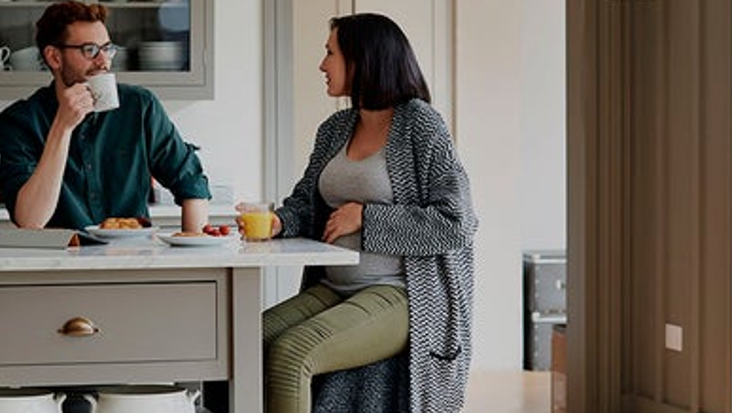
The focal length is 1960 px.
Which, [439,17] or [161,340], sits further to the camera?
[439,17]

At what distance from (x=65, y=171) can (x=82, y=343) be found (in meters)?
0.87

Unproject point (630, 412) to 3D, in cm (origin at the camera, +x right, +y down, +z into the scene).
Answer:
(100, 77, 737)

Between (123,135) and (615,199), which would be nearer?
(123,135)

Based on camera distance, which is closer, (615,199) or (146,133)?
(146,133)

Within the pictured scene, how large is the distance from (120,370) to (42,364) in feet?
0.57

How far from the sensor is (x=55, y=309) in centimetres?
441

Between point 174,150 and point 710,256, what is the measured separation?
7.68ft

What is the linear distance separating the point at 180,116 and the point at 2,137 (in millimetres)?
2058

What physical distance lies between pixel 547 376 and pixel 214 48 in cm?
324

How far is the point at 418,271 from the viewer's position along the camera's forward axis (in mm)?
4979

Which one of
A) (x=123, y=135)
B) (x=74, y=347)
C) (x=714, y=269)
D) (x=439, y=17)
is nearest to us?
(x=74, y=347)

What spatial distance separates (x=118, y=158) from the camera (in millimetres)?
5214

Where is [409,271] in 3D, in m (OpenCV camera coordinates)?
(0.11, 0.17, 4.98)

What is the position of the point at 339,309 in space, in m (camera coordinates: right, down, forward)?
(-0.07, 0.26, 4.92)

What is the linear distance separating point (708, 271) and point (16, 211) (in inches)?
109

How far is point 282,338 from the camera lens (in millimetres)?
4830

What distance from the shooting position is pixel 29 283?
4.38 m

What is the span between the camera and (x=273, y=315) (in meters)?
5.12

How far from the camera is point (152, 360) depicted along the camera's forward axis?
4.47 m

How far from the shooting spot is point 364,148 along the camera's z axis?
519 centimetres

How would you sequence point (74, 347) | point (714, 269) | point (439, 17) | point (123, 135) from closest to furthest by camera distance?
1. point (74, 347)
2. point (123, 135)
3. point (714, 269)
4. point (439, 17)

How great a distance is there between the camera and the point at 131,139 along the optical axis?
5217mm
